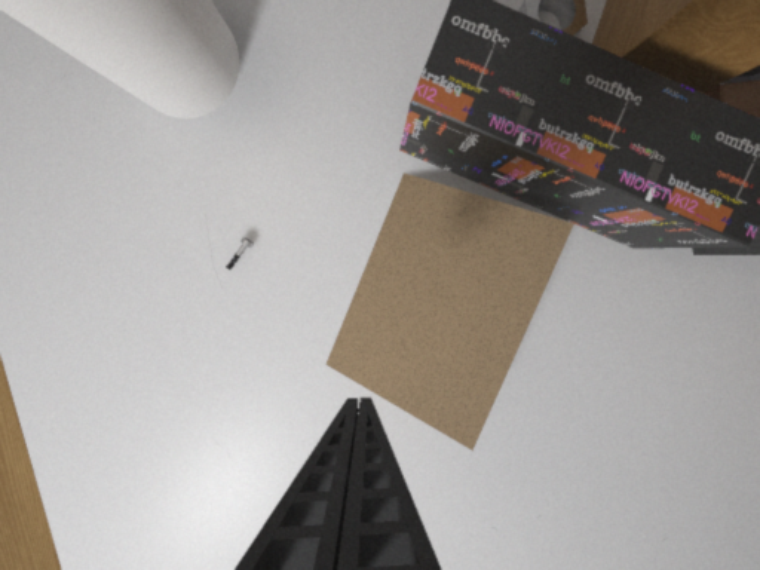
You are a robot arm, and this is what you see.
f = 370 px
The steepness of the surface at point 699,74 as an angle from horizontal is 90°.
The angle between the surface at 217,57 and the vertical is 1°.
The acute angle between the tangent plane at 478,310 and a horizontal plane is 26°.
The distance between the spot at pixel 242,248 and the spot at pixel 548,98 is 17.5 cm.
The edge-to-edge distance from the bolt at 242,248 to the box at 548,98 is 10.4 cm.
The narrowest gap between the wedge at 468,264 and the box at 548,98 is 1.1 cm.
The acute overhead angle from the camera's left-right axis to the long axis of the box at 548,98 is 22°.
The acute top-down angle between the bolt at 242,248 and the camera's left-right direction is 53°.
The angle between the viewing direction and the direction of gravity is 5°.
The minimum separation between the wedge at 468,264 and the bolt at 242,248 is 6.7 cm.
